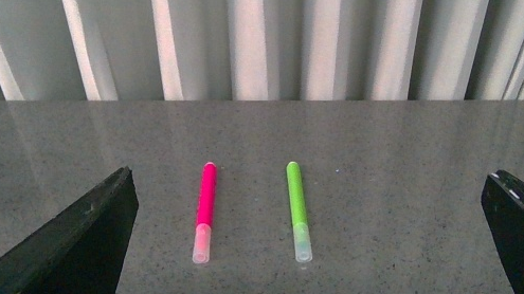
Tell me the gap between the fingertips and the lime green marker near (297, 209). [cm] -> 36.3 cm
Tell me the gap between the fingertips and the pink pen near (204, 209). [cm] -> 36.8 cm
